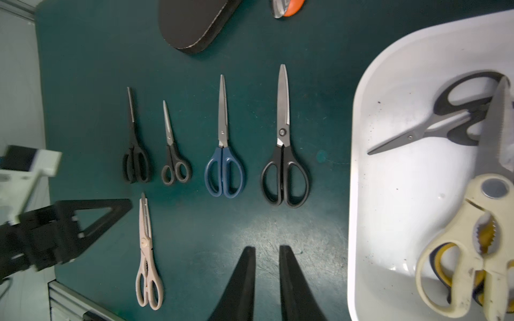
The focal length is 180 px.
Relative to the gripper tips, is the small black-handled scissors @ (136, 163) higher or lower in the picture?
In the picture, the small black-handled scissors @ (136, 163) appears higher than the gripper tips.
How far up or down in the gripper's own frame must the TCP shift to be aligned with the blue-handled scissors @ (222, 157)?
For the arm to point straight at the blue-handled scissors @ (222, 157), its up/down shift in the end effector's frame is 0.032 m down.
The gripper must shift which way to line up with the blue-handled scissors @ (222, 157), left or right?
Pretty sure it's left.
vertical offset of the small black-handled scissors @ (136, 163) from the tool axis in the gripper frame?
For the arm to point straight at the small black-handled scissors @ (136, 163), its up/down shift in the gripper's own frame is 0.075 m down.
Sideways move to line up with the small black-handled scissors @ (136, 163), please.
0.239 m left to line up with the small black-handled scissors @ (136, 163).
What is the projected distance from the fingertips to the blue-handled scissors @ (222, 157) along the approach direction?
The blue-handled scissors @ (222, 157): 0.179 m.
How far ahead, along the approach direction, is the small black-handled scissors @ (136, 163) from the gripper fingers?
Around 0.241 m to go.
